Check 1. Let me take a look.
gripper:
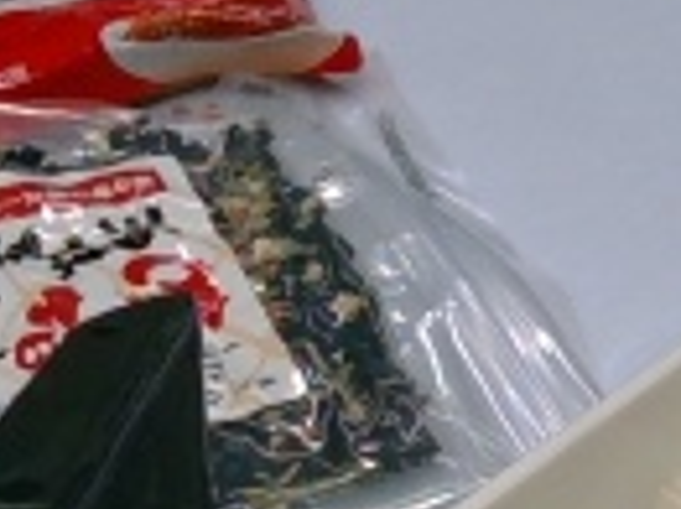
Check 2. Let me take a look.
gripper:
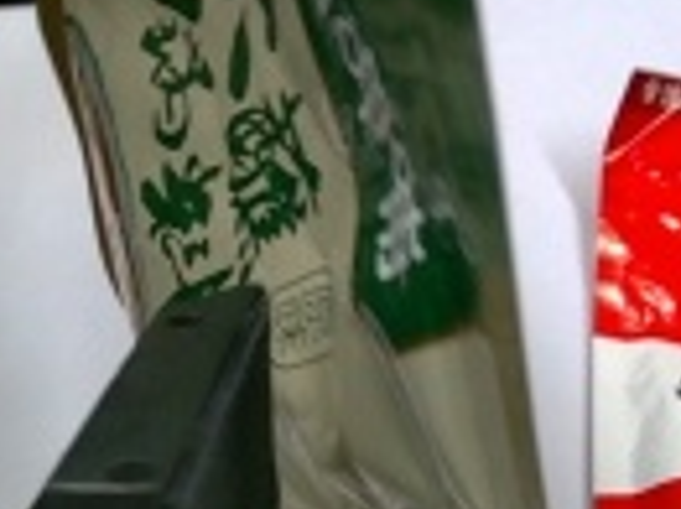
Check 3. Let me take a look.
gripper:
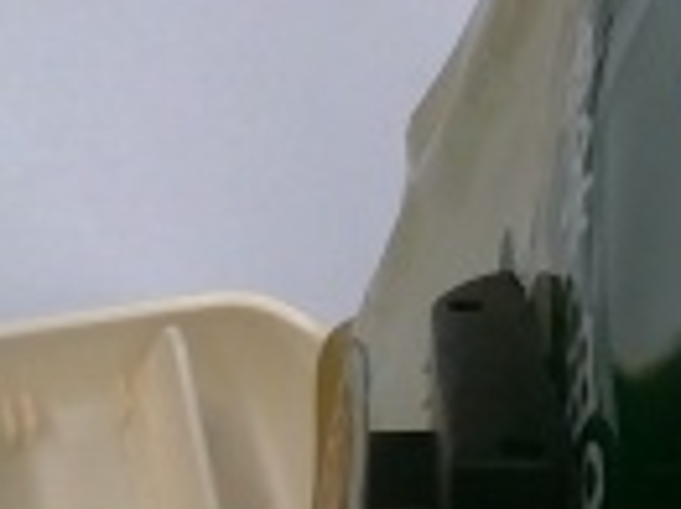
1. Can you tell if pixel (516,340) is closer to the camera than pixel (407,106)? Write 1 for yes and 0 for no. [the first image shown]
1
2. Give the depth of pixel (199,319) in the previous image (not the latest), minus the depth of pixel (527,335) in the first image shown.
-17.4 cm
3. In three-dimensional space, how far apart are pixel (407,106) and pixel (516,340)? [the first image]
roughly 11.7 cm
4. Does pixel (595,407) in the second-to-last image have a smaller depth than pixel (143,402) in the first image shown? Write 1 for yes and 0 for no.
0
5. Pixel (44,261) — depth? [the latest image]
roughly 28.6 cm
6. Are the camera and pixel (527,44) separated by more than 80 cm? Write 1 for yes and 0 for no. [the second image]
0
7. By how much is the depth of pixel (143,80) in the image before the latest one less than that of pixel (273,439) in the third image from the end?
7.9 cm
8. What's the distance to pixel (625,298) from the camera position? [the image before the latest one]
roughly 33.9 cm
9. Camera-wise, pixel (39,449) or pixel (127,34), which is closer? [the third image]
pixel (39,449)
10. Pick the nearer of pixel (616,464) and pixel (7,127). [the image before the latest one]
pixel (616,464)
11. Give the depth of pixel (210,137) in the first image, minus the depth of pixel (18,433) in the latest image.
6.7 cm
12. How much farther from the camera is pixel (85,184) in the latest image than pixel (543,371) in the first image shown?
3.9 cm
